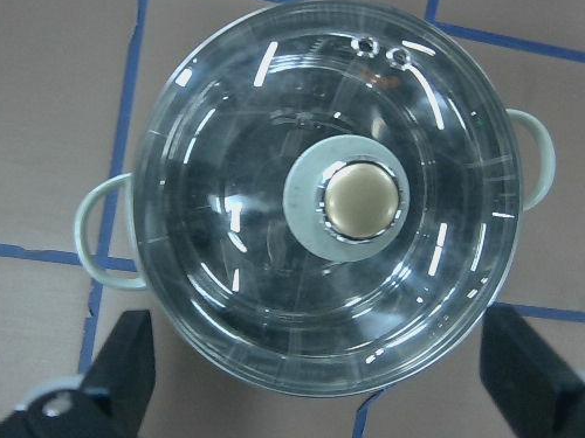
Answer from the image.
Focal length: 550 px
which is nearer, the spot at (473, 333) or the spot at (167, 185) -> the spot at (167, 185)
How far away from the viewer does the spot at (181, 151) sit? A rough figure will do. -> around 31 cm
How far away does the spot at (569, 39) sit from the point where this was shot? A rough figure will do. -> around 49 cm
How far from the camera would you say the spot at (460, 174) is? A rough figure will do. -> around 34 cm
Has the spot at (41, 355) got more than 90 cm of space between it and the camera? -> no
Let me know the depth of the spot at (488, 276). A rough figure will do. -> around 34 cm
